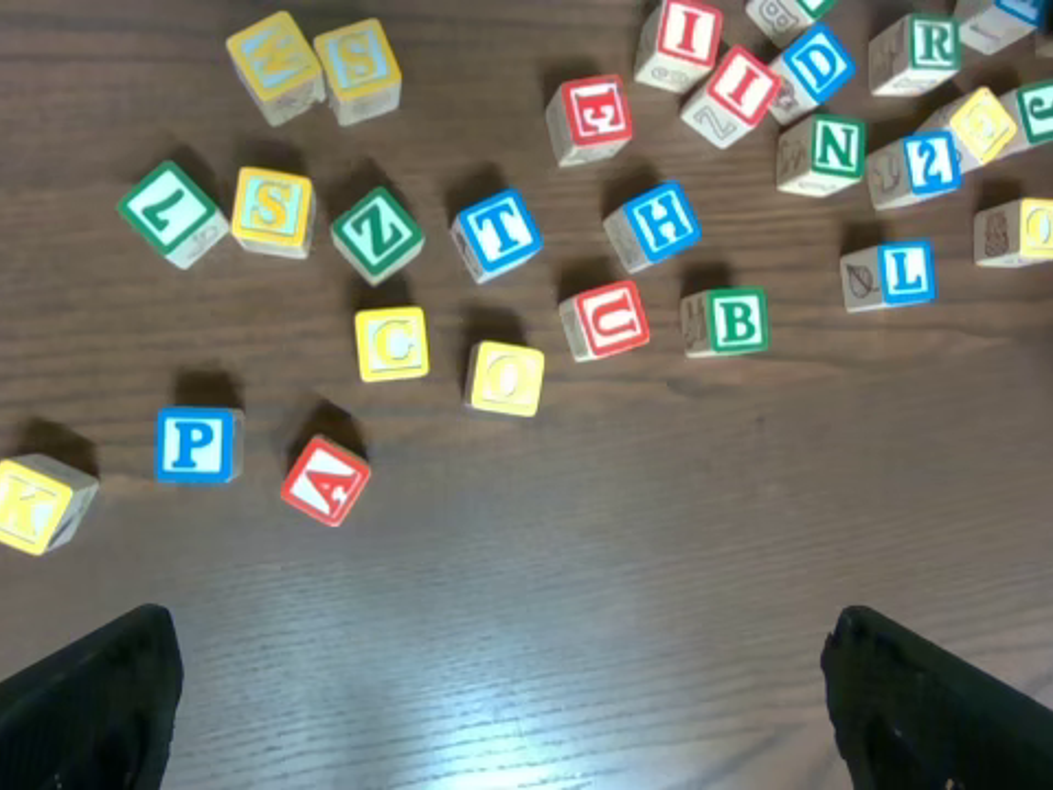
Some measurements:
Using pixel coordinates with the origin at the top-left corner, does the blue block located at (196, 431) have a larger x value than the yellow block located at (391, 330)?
no
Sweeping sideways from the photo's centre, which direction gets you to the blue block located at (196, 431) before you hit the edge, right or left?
left
